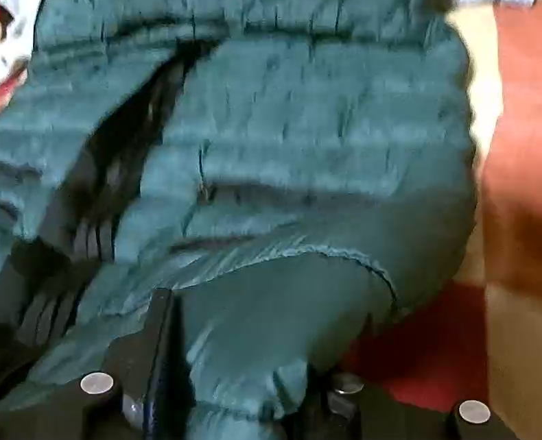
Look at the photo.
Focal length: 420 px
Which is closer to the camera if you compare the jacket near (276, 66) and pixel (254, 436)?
pixel (254, 436)
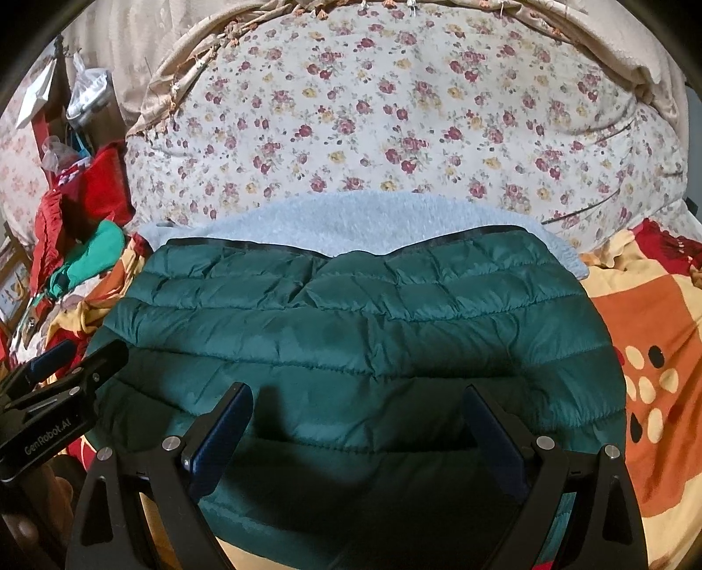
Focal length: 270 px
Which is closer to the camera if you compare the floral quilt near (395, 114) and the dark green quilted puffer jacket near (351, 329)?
the dark green quilted puffer jacket
